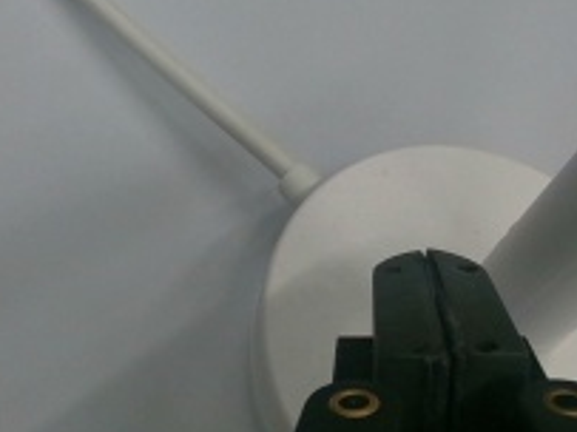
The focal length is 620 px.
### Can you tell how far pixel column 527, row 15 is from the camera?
About 24 centimeters.

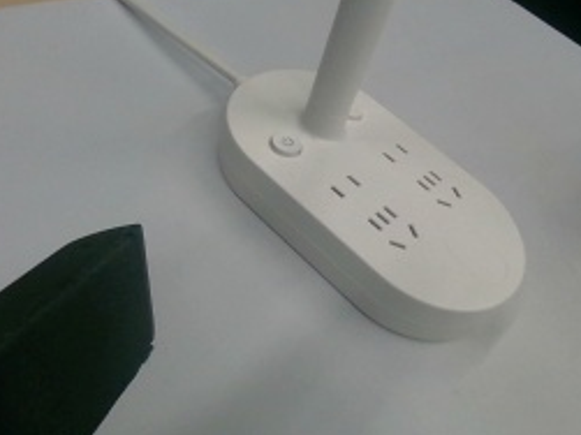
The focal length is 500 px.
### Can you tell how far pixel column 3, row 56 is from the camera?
About 29 centimeters.

